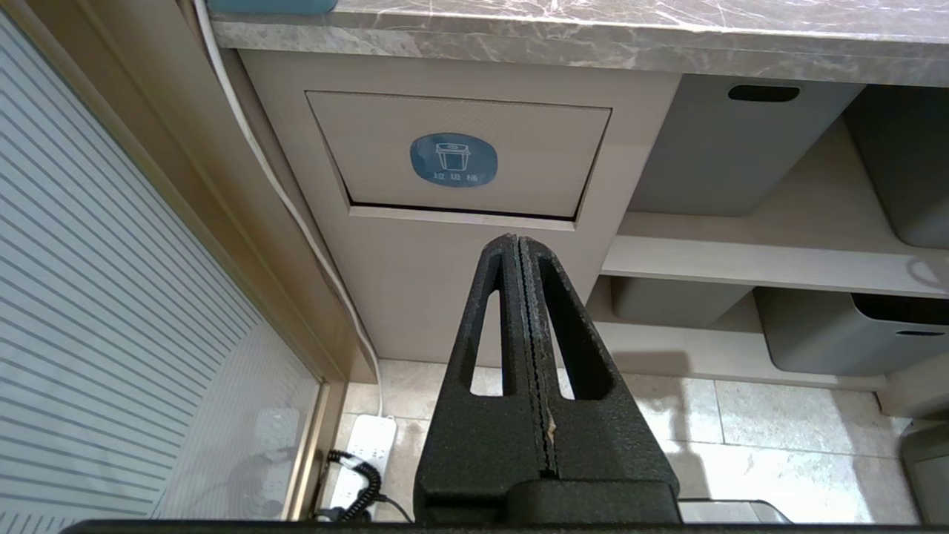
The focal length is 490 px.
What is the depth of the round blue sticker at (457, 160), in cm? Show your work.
Actual size ≈ 9.9 cm
Endpoints: (411, 160), (497, 160)
Size in pixels = 497 − 411 = 86 px
Distance from the camera = focal length × actual size ÷ size in pixels = 490 × 9.9 ÷ 86 = 56.4 cm
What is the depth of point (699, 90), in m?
0.57
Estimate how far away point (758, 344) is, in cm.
112.3
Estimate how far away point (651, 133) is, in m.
0.49
